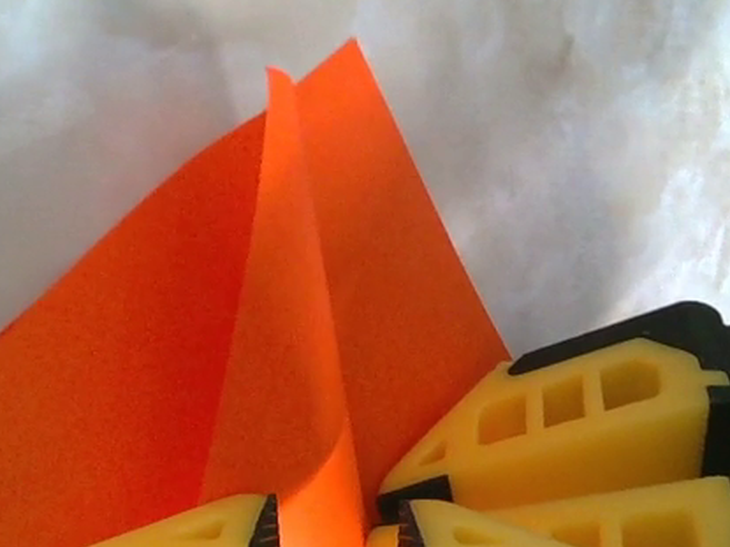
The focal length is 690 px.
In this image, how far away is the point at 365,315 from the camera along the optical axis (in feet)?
0.413

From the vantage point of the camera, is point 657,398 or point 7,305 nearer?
point 7,305

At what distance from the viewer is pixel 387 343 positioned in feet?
0.428

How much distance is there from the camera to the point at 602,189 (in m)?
0.175

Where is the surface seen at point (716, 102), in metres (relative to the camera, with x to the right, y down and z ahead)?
(0.106, -0.051, 0.212)

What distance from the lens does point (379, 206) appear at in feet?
0.411

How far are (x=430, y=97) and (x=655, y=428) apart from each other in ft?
0.228

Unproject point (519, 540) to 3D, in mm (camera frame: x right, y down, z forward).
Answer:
(17, 30, 77)

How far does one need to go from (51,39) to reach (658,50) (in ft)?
0.513

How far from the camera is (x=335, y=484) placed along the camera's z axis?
11.4 centimetres

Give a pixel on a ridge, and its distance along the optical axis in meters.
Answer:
(294,291), 0.110 meters

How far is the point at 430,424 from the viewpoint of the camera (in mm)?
139

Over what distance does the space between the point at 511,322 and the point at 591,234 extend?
0.119 feet

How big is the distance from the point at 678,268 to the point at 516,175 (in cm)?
8.7

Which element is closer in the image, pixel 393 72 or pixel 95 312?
pixel 95 312

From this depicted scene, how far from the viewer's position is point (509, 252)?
0.501 ft

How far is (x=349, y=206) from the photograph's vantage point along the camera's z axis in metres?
0.120

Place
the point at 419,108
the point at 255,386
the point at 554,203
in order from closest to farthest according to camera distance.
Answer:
1. the point at 255,386
2. the point at 419,108
3. the point at 554,203
